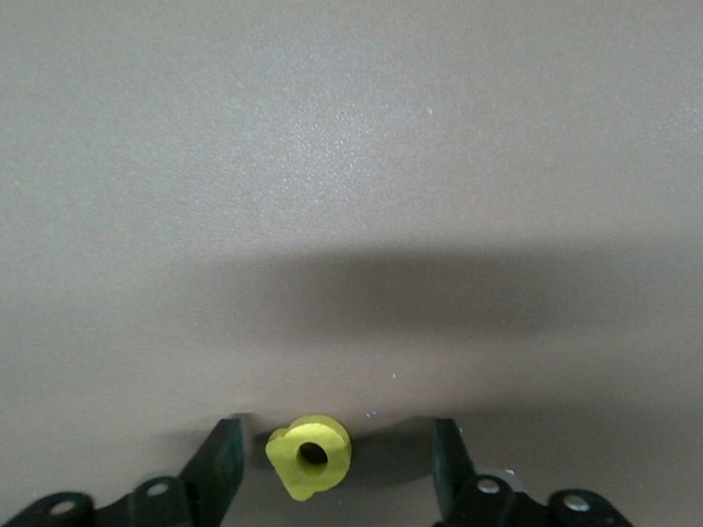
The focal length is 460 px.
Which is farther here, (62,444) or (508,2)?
(62,444)

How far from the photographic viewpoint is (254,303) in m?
0.154

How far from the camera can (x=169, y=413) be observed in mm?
159

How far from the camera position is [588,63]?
0.141 meters

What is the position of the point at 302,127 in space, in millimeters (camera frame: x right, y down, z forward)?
(-16, -44, 147)

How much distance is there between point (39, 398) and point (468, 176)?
0.543ft

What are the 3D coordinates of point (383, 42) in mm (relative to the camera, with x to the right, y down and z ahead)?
(10, -70, 144)

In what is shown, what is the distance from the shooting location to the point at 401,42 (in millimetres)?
143

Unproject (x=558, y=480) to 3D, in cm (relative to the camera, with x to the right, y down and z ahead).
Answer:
(7.3, 7.6, 15.6)

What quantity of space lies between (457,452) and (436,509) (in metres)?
0.044

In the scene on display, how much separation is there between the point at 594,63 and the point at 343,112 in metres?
0.081

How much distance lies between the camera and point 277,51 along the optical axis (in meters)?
0.145

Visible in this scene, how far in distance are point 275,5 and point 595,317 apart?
0.478 ft

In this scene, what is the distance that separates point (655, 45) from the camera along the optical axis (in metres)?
0.140

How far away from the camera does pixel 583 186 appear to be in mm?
145

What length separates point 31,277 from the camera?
0.156 meters

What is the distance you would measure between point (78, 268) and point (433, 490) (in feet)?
0.474

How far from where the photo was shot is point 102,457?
0.530ft

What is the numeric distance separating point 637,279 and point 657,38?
0.252 feet
